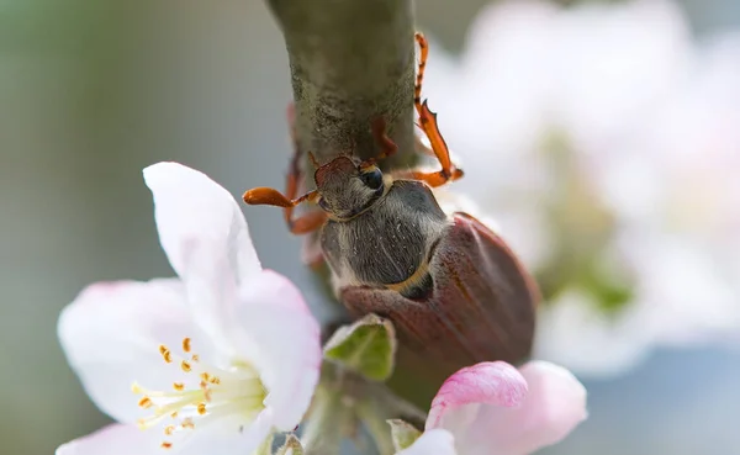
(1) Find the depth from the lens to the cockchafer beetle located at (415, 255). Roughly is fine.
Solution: about 9 centimeters
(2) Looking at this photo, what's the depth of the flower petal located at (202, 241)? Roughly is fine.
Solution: about 9 centimeters
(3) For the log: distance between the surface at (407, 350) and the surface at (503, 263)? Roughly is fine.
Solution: about 1 centimeter
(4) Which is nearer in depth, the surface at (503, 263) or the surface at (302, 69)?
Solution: the surface at (302, 69)
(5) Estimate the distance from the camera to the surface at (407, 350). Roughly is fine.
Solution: about 9 centimeters
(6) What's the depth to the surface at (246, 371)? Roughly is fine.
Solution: about 10 centimeters
